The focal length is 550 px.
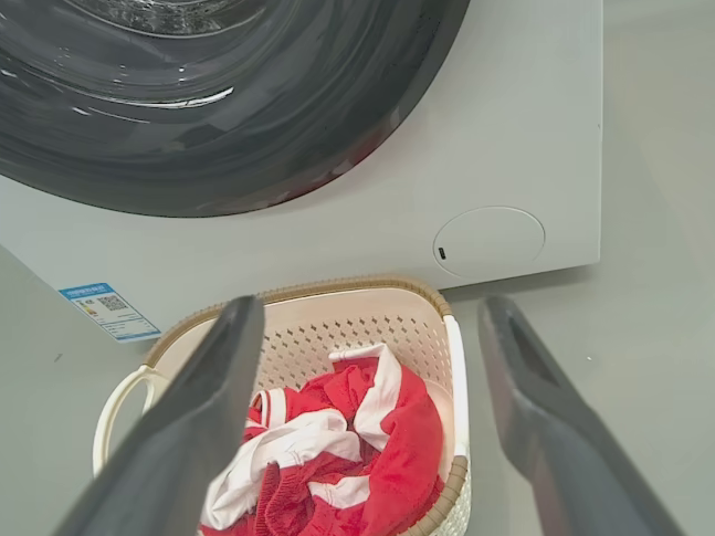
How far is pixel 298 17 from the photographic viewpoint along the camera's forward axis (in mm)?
394

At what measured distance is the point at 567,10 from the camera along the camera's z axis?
38.1 centimetres

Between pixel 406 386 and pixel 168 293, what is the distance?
0.965ft

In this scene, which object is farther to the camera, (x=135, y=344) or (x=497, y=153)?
(x=135, y=344)

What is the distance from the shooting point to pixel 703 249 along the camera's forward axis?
55.1 cm

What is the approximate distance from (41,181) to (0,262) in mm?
734

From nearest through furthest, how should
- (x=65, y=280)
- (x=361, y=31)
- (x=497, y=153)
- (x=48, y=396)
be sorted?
1. (x=361, y=31)
2. (x=497, y=153)
3. (x=65, y=280)
4. (x=48, y=396)

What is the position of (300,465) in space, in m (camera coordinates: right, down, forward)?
(-0.045, 0.156, 0.420)

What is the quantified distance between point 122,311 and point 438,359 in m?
0.39

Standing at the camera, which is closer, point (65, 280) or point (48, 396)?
point (65, 280)

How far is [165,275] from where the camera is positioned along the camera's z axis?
23.63 inches

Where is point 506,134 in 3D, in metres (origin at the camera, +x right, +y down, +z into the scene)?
(0.126, -0.112, 0.452)

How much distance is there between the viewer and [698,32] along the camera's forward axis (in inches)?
32.31

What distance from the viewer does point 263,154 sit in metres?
0.44

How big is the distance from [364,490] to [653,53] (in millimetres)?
788

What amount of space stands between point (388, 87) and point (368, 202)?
0.13 m

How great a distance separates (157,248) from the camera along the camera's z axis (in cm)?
56.6

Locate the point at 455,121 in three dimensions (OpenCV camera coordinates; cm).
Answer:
(8.1, -12.0, 44.4)

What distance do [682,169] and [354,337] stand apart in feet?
1.49

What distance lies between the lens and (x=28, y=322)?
35.69 inches

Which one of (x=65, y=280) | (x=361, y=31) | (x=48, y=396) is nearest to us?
(x=361, y=31)

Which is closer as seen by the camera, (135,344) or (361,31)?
(361,31)

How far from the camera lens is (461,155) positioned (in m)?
0.47
